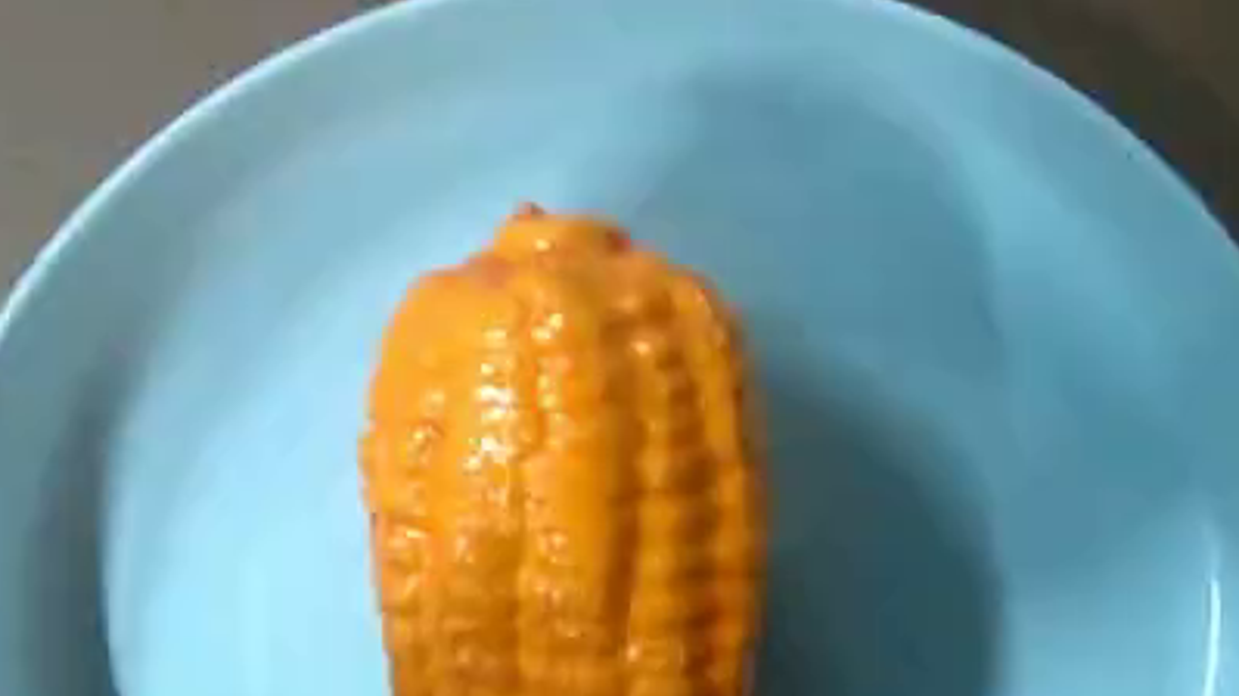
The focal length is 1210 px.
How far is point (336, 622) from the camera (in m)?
0.165
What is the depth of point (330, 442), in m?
0.160
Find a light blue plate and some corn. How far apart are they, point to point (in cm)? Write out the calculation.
Light blue plate: at (1066, 626), depth ≈ 17.0 cm
Corn: at (563, 476), depth ≈ 10.3 cm
Gap in the image plane ≈ 7.2 cm
Depth gap = 17.0 − 10.3 = 6.7 cm
Straight-line distance = √(gap in the image plane² + depth gap²) = √(7.2² + 6.7²) = 9.8 cm
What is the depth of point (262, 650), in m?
0.165
